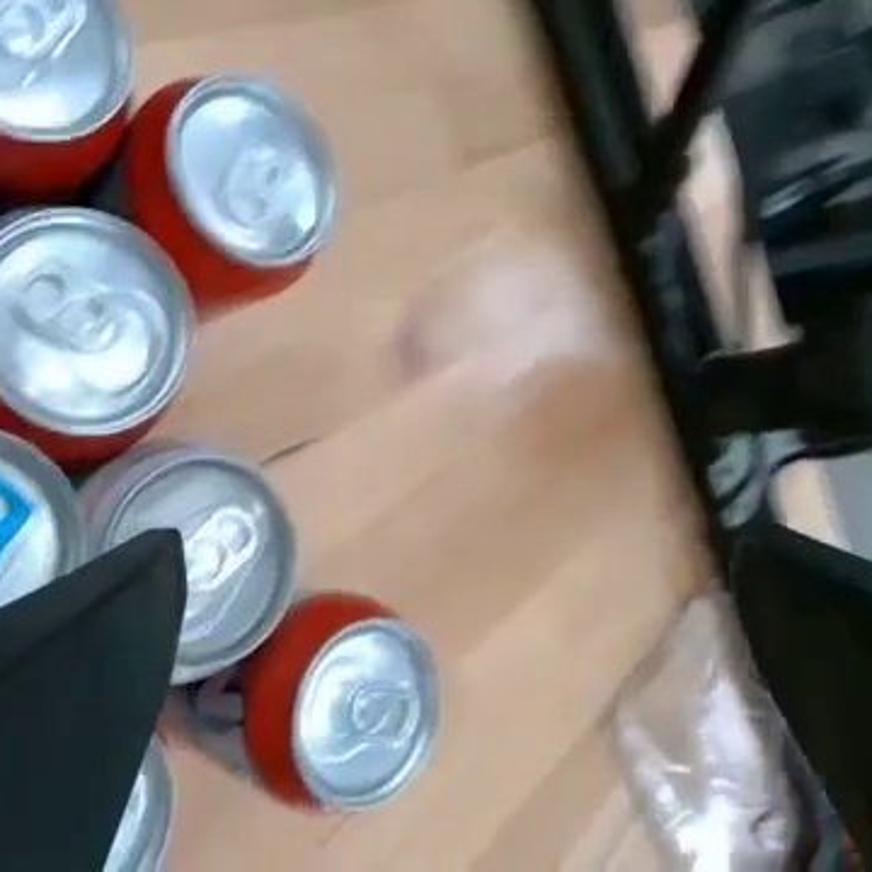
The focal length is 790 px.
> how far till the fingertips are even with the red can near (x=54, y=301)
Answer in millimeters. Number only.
84
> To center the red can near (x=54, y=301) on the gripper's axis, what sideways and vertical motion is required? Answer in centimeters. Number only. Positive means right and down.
-8.5, -2.2
